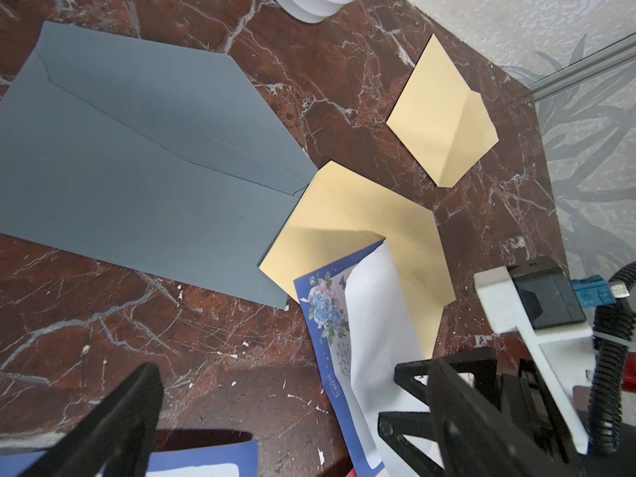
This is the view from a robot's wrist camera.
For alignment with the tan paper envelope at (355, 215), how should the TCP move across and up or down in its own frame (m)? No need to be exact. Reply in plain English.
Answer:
Aligning the claw with the tan paper envelope at (355, 215) in the gripper's own frame takes 0.06 meters right and 0.06 meters down.
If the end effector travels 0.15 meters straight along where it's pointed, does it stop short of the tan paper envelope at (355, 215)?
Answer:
yes
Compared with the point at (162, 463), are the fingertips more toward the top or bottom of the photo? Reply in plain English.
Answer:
The fingertips are nearer the top of the photo than the point at (162, 463).
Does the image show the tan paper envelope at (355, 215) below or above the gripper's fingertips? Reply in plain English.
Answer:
The tan paper envelope at (355, 215) appears above the gripper's fingertips in the image.
